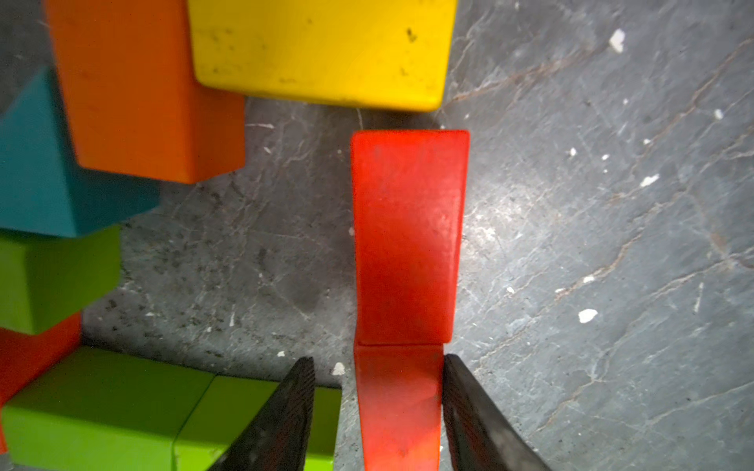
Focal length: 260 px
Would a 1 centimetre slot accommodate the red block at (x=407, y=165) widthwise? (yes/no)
no

